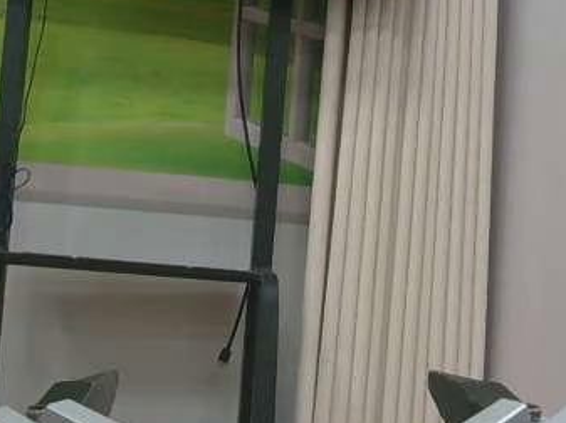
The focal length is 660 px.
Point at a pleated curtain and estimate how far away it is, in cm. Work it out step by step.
Position in the image: (410, 126)
Endpoints: (341, 127), (492, 137)
Span in pixels = √((492 − 341)² + (137 − 127)²) = 151 px
Actual span ≈ 31.2 cm
Depth = focal length × actual span ÷ span in pixels = 660 × 31.2 ÷ 151 = 136.4 cm
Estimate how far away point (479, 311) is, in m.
1.33
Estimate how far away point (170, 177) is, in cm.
143.1
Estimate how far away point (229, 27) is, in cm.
144.5
